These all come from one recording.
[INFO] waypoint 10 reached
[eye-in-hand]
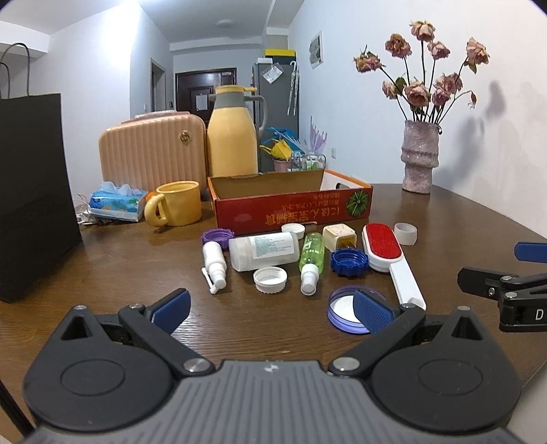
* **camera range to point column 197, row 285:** 12.8 inches
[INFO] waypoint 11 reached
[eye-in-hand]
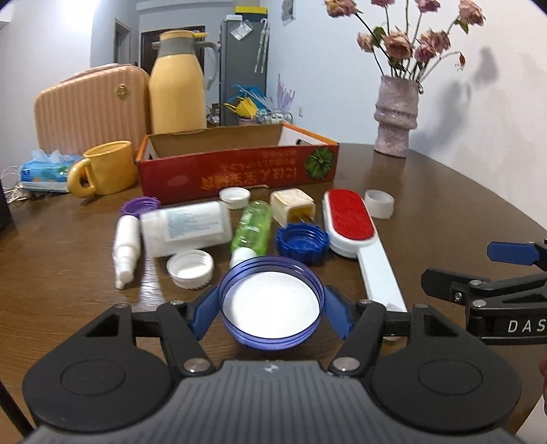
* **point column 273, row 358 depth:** 6.3 inches
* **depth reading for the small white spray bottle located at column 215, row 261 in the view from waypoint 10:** 13.2 inches
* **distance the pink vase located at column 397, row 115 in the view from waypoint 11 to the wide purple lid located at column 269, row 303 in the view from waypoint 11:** 27.3 inches
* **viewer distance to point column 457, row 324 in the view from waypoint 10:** 2.8 inches
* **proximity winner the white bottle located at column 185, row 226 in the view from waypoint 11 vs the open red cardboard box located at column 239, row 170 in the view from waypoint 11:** The white bottle
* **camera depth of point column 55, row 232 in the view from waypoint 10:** 14.6 inches
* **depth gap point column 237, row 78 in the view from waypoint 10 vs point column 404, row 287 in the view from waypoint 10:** 153.9 inches
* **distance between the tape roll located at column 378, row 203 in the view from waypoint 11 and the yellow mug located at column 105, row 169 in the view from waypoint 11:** 17.4 inches
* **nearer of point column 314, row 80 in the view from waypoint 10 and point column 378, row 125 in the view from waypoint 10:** Point column 378, row 125 in the view from waypoint 10
